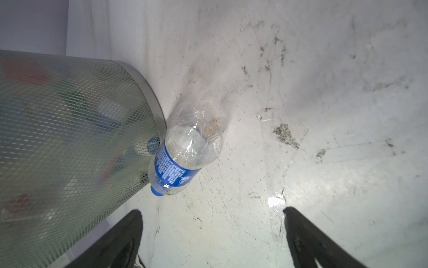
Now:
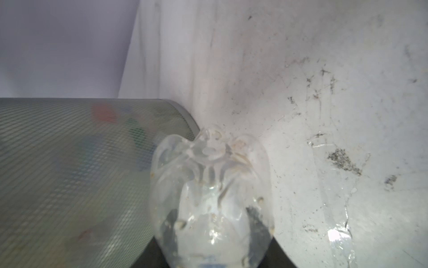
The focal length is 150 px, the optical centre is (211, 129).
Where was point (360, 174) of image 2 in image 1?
[297, 148]
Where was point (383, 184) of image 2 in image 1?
[314, 157]
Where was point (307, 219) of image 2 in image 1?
[252, 187]
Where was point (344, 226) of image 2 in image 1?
[281, 193]
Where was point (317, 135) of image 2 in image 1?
[265, 109]
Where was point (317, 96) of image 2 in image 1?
[268, 68]
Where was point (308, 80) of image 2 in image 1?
[261, 48]
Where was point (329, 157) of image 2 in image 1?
[274, 131]
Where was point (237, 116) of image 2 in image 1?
[194, 86]
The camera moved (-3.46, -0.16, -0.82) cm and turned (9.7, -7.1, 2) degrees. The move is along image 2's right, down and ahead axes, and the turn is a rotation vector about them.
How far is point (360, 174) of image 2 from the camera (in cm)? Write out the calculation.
Same point in image 1: (297, 148)
Lens distortion: small
With the camera's turn undone = (297, 148) rotated by (-9.7, 7.1, -2) degrees = (329, 174)
Parallax in x = 329 - 360 = -31 px
Pixels from centre = 329 - 211 = 118 px
Depth = (focal length * move right - pixels from centre * move ahead) / parallax = (150 * (-3.46) - 118 * (-0.82)) / (-31) = (-519 - (-96.76)) / (-31) = -422.24 / (-31) = 13.6 cm
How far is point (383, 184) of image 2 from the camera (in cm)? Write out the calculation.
Same point in image 1: (314, 157)
Lens distortion: small
With the camera's turn undone = (314, 157) rotated by (-9.7, 7.1, -2) degrees = (352, 184)
Parallax in x = 352 - 383 = -31 px
Pixels from centre = 352 - 211 = 141 px
Depth = (focal length * move right - pixels from centre * move ahead) / parallax = (150 * (-3.46) - 141 * (-0.82)) / (-31) = (-519 - (-115.62)) / (-31) = -403.38 / (-31) = 13.0 cm
